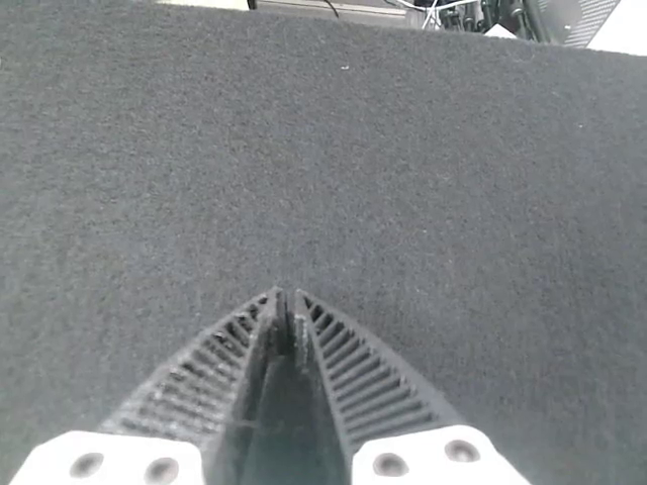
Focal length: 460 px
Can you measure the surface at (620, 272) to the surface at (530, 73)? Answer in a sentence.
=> A string stretched from the surface at (620, 272) to the surface at (530, 73) would measure 79 millimetres.
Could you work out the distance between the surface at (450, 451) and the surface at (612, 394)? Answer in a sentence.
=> The 3D distance between the surface at (450, 451) and the surface at (612, 394) comes to 74 millimetres.
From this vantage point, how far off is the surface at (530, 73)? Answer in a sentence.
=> The photo places the surface at (530, 73) at a depth of 170 millimetres.
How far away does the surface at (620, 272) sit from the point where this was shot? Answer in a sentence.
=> The range from the camera to the surface at (620, 272) is 139 millimetres.
